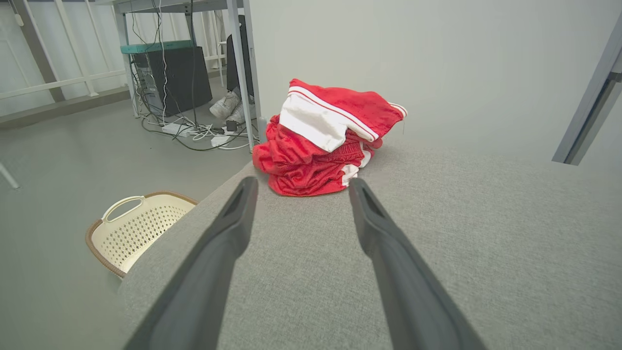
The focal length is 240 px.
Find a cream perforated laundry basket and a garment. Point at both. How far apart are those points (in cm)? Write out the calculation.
Cream perforated laundry basket: pixel (122, 236), depth ≈ 59.1 cm
Garment: pixel (327, 130), depth ≈ 30.4 cm
Offset across the image ≈ 55.0 cm
Depth offset = 59.1 - 30.4 = 28.7 cm
Distance = sqrt(offset across the image^2 + depth offset^2) = sqrt(55.0^2 + 28.7^2) = 62.0 cm
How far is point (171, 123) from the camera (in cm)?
148.7
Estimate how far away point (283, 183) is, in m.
0.324
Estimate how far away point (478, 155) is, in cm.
39.4
